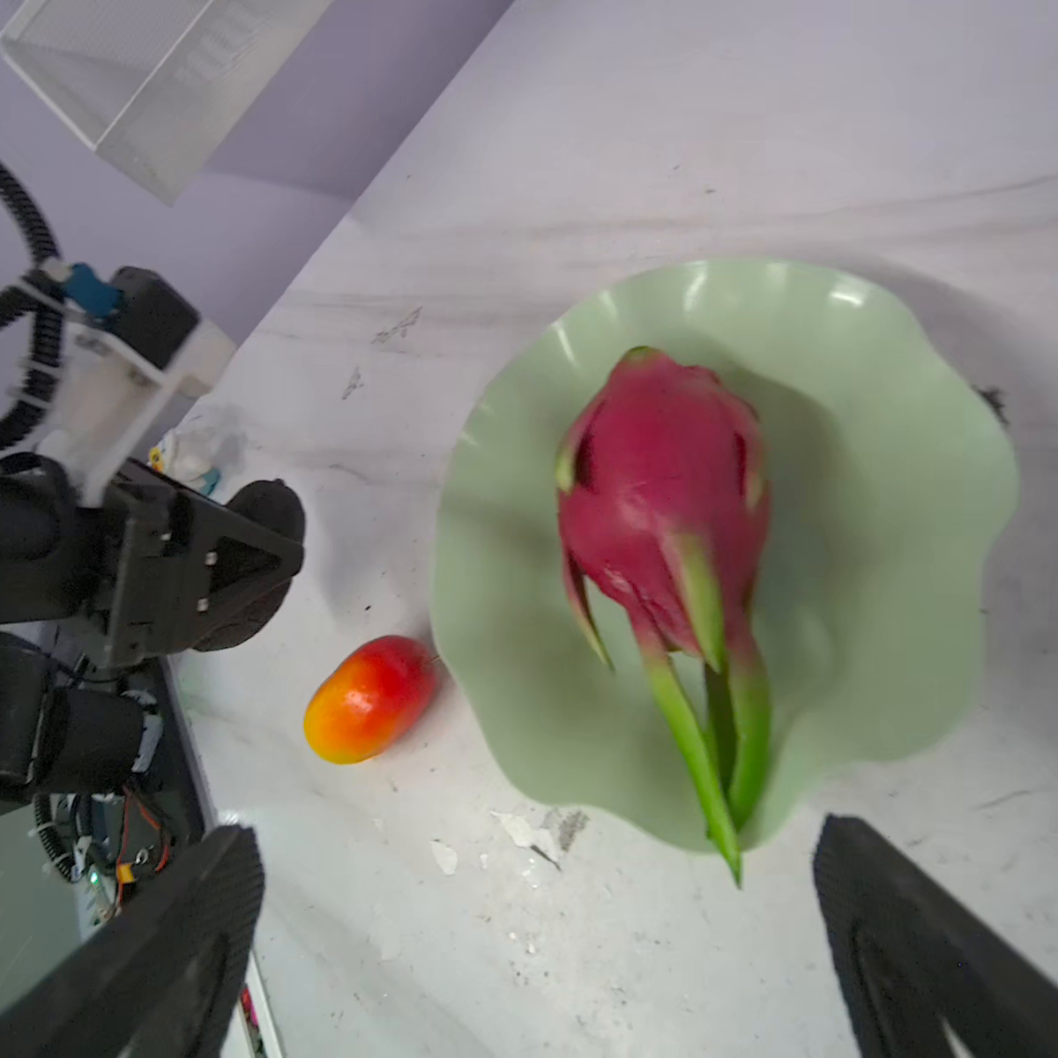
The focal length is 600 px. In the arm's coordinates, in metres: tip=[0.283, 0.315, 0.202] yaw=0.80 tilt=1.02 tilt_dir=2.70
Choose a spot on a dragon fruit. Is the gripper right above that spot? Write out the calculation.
Dragon fruit: at (660, 453)
Going straight down, the gripper lands at: (704, 841)
Gap right in the picture: about 0.009 m, ignoring height (the point only appears left of the landing spot because of the viewpoint)
Gap up in the picture: about 0.116 m
Picture right, in the arm's axes = (cos(yaw), sin(yaw)) = (cos(0.80), sin(0.80)) = (0.697, 0.717)
Picture up, in the arm's axes = (-sin(yaw), cos(yaw)) = (-0.717, 0.697)
Move = gap right * picture right + gap up * picture up = 0.009 * (0.697, 0.717) + 0.116 * (-0.717, 0.697) = (-0.077, 0.087) m
Goal = tip + move = (0.283, 0.315) + (-0.077, 0.087) = (0.206, 0.402) m
Length of the move = sqrt((-0.077)^2 + 0.087^2) = 0.116 m
Lined up (within 0.02 m)? 0.116 >= 0.02, so no
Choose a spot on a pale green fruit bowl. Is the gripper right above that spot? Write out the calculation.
Pale green fruit bowl: at (890, 446)
Going straight down, the gripper lands at: (704, 841)
Gap right in the picture: about 0.085 m
Gap up in the picture: about 0.123 m
Picture right, in the arm's axes = (cos(yaw), sin(yaw)) = (cos(0.80), sin(0.80)) = (0.697, 0.717)
Picture up, in the arm's axes = (-sin(yaw), cos(yaw)) = (-0.717, 0.697)
Move = gap right * picture right + gap up * picture up = 0.085 * (0.697, 0.717) + 0.123 * (-0.717, 0.697) = (-0.029, 0.147) m
Goal = tip + move = (0.283, 0.315) + (-0.029, 0.147) = (0.254, 0.462) m
Length of the move = sqrt((-0.029)^2 + 0.147^2) = 0.150 m
Lined up (within 0.02 m)? 0.150 >= 0.02, so no
